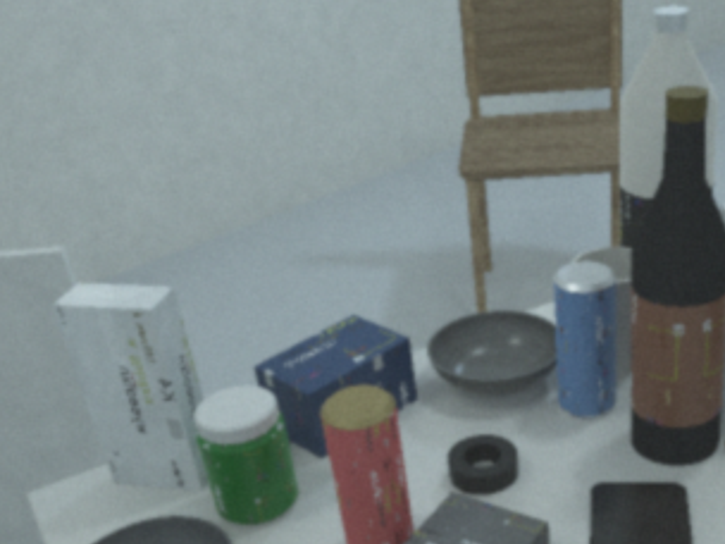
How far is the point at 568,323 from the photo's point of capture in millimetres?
839

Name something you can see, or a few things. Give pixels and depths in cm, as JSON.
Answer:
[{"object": "bottle", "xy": [680, 299], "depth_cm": 73.2}]

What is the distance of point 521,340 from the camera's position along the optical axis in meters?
0.991

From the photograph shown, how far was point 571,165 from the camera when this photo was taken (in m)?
2.400

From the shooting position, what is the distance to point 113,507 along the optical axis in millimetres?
861

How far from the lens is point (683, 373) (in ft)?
2.488
